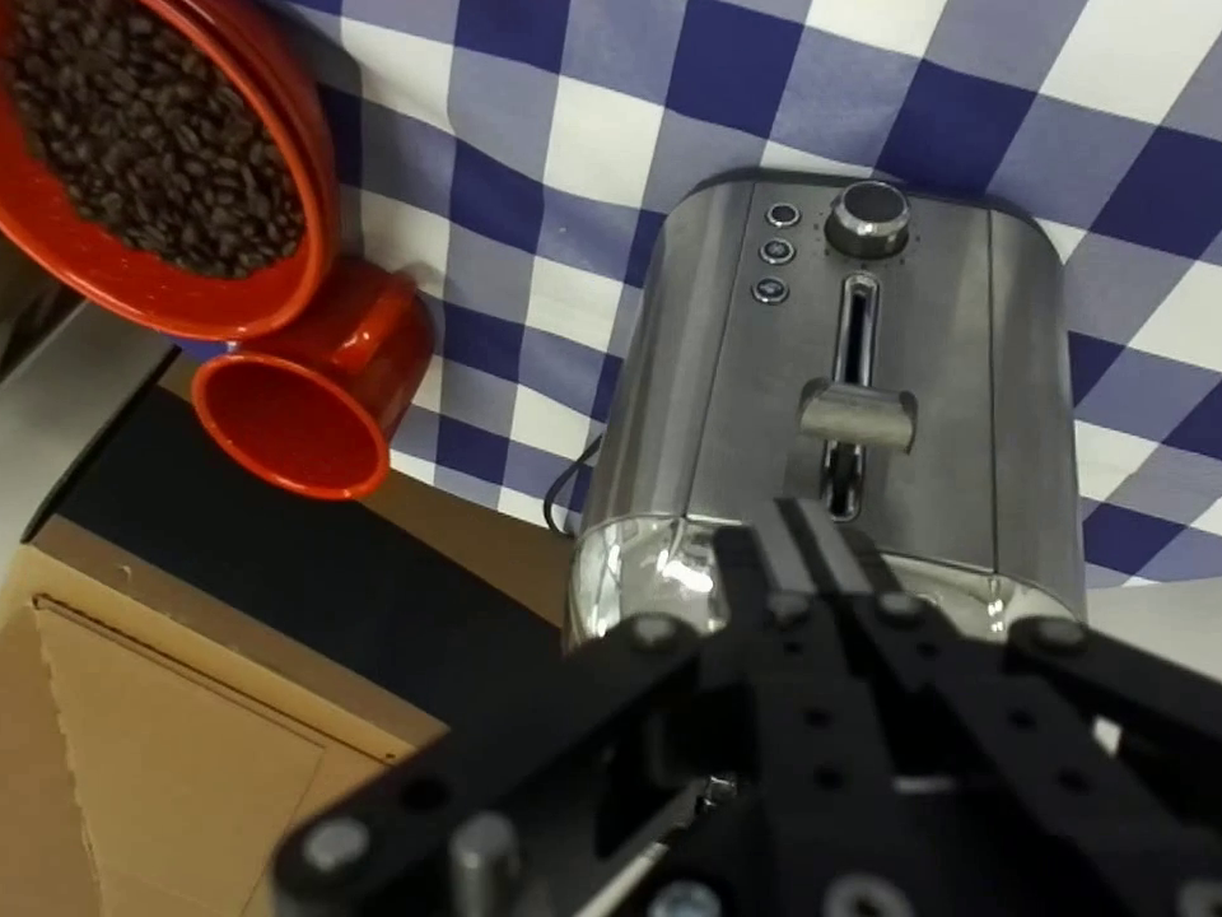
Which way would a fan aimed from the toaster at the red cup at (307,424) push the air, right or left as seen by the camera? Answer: Left.
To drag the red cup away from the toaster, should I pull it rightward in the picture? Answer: No.
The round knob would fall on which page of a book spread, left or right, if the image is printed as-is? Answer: Right.
